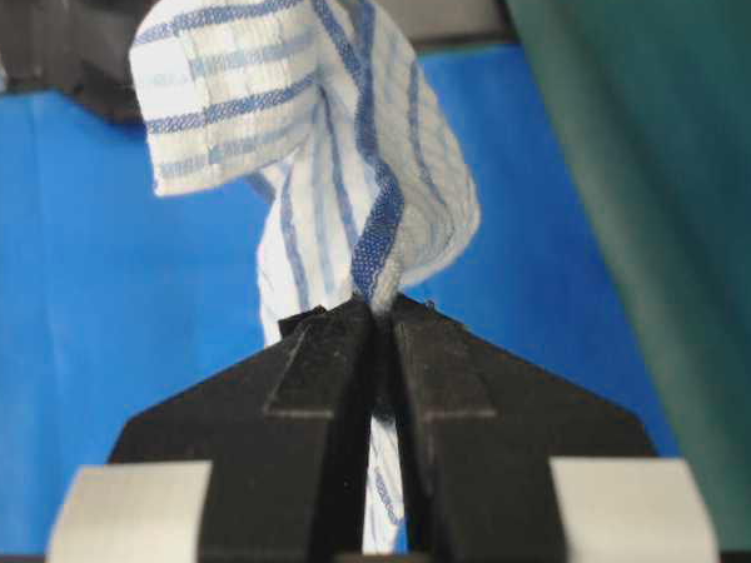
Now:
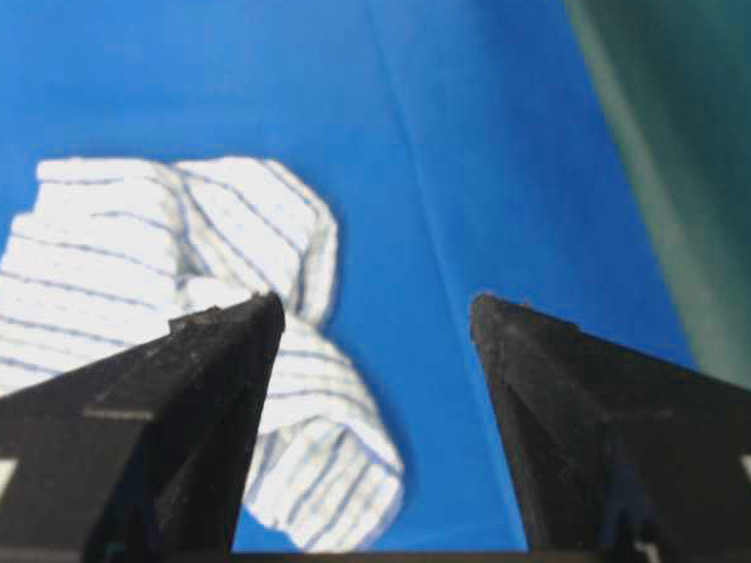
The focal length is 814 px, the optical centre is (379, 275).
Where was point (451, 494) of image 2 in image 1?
out of view
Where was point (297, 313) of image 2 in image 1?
hidden
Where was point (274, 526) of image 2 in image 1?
out of view
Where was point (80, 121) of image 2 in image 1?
[114, 262]
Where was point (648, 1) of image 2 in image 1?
[602, 144]
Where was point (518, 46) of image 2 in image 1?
[493, 183]
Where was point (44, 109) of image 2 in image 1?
[83, 252]
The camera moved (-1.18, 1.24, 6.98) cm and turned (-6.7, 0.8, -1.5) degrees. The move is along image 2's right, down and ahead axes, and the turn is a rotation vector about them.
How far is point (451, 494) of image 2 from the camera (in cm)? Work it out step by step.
Same point in image 1: out of view, so can't triangulate
Estimated depth ~ 47.7 cm
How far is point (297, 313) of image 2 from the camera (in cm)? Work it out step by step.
Same point in image 1: hidden, so can't triangulate
Estimated depth ~ 48.6 cm
